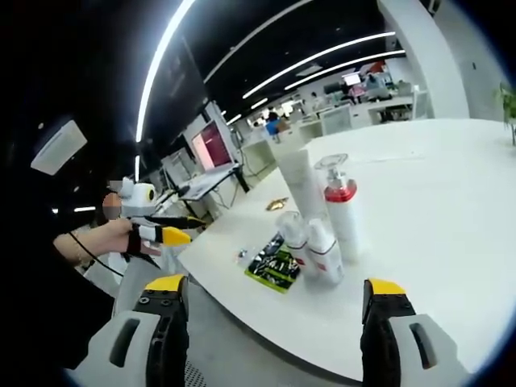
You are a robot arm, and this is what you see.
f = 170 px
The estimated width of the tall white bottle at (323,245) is four centimetres.
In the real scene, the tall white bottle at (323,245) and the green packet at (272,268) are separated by fifteen centimetres, point to point.
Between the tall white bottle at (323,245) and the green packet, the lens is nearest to the tall white bottle.
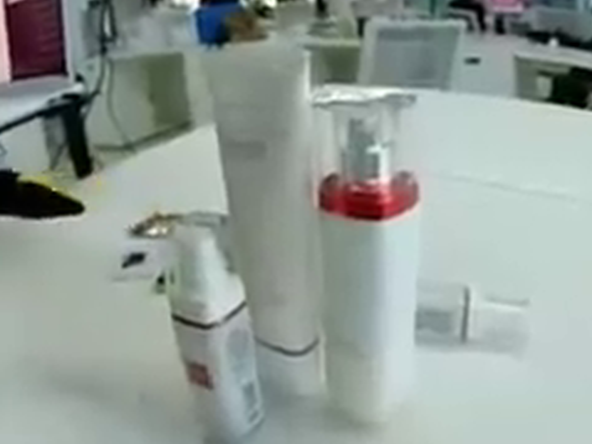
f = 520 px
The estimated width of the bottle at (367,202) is four centimetres.
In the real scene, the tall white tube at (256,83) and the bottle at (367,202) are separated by seven centimetres, point to point.
